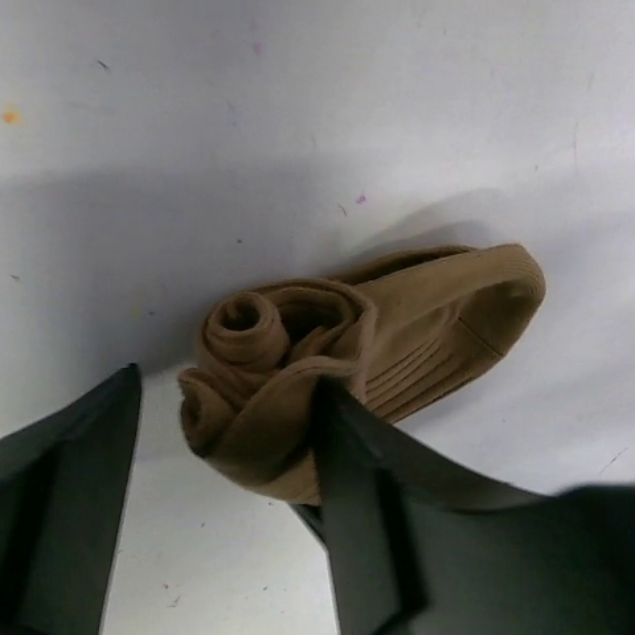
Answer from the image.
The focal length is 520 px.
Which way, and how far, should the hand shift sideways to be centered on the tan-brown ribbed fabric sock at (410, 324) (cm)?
6.0 centimetres right, approximately.
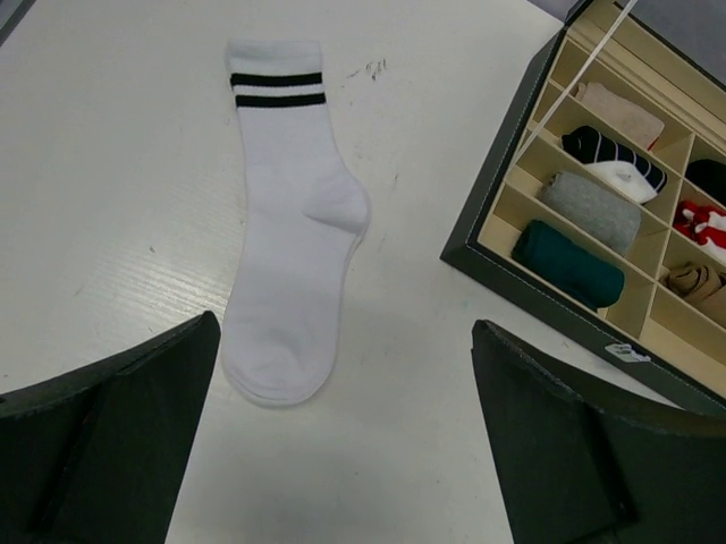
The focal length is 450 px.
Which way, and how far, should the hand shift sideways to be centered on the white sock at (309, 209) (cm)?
3.7 centimetres left, approximately.
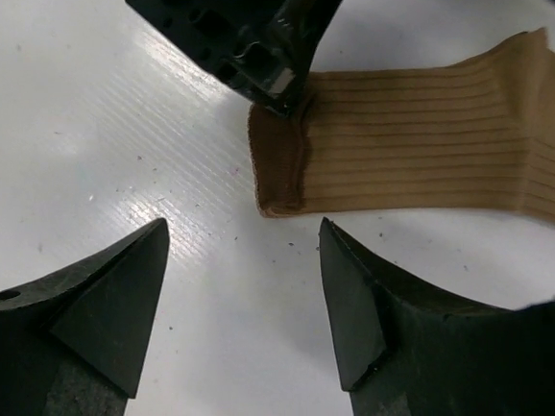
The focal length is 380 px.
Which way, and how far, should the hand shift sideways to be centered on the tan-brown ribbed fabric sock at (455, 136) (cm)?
11.1 centimetres right, approximately.
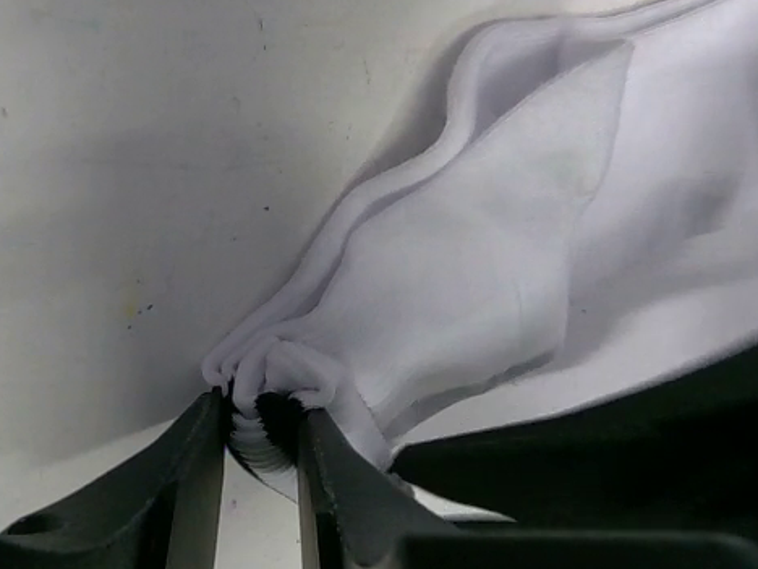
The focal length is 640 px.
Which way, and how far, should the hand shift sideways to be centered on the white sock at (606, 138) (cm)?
8.8 centimetres right, approximately.
